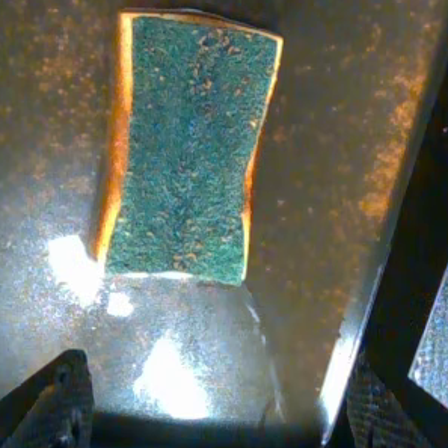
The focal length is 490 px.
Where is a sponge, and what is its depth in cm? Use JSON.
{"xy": [198, 61], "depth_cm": 15.4}
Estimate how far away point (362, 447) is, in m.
0.087
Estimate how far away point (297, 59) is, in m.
0.182
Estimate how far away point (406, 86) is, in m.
0.189
